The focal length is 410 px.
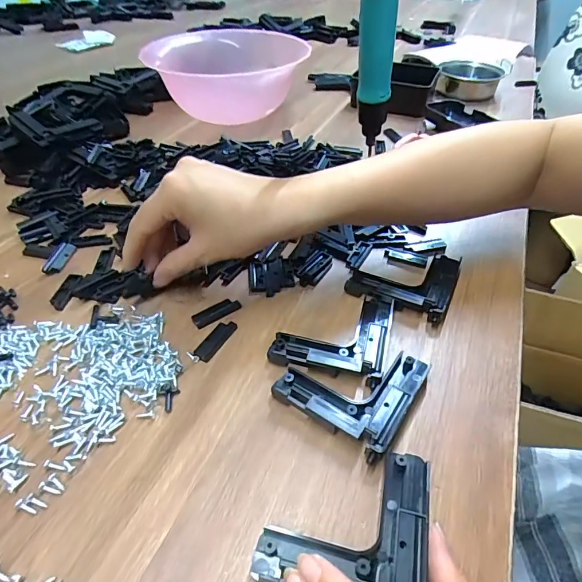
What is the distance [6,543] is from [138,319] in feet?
0.471

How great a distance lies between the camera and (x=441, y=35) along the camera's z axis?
994 mm

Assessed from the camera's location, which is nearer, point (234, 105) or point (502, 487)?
point (502, 487)

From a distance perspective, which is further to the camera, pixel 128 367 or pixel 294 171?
pixel 294 171

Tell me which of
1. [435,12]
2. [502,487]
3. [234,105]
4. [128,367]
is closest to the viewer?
[502,487]

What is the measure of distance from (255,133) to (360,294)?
350 millimetres

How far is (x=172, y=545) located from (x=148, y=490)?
31 millimetres

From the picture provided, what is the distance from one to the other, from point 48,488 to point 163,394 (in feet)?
0.237

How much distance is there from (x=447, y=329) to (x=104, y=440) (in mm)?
233

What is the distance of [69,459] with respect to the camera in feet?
0.732

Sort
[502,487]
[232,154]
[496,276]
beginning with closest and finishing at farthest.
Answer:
[502,487] < [496,276] < [232,154]

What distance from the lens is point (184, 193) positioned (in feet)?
0.821

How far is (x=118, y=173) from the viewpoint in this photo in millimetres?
435

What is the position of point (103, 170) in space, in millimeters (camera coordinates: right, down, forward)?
(-197, -127, 435)

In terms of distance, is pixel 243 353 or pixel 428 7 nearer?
pixel 243 353

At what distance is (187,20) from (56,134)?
858 millimetres

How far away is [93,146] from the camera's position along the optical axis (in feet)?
1.499

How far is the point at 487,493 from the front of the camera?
214 millimetres

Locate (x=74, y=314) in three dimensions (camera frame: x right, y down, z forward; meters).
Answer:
(-0.158, 0.017, 0.300)

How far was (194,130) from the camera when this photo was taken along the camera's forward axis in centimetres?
55.6

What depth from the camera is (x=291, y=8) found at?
150.0cm

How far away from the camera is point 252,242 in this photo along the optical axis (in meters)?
0.265

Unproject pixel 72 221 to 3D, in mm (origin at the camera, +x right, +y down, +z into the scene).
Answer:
(-200, -63, 378)
